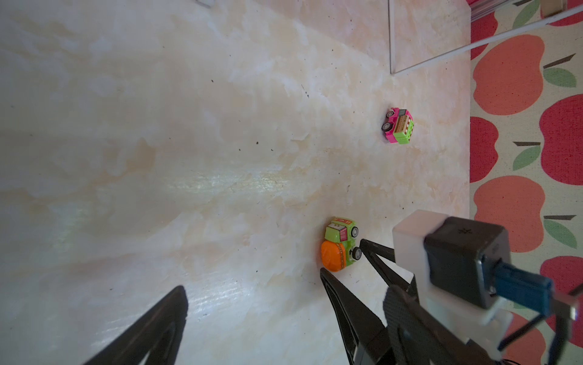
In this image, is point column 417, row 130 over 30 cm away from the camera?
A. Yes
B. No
A.
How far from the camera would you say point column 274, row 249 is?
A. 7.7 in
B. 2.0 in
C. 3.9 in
A.
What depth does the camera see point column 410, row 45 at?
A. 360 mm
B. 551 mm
A.
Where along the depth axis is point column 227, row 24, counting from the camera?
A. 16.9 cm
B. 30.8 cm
A.
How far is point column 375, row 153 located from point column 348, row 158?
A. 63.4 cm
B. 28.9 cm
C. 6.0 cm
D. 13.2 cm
C.
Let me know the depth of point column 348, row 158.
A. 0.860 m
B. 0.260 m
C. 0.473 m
B.
